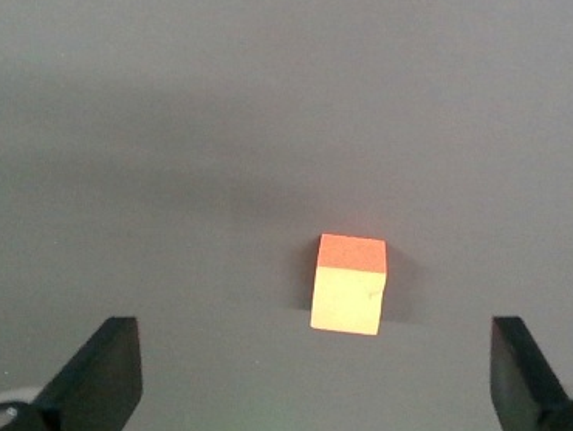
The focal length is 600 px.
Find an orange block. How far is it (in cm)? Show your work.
Location: (350, 272)
Endpoints: (344, 330), (355, 238)
Size in the image = √((355 - 344)² + (330 - 238)²) = 93 px
Actual size ≈ 8.2 cm
Distance from the camera = focal length × actual size / size in the image = 600 × 8.2 / 93 = 52.9 cm
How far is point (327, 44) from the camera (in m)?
0.518
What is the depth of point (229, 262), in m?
0.579
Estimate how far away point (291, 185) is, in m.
0.555
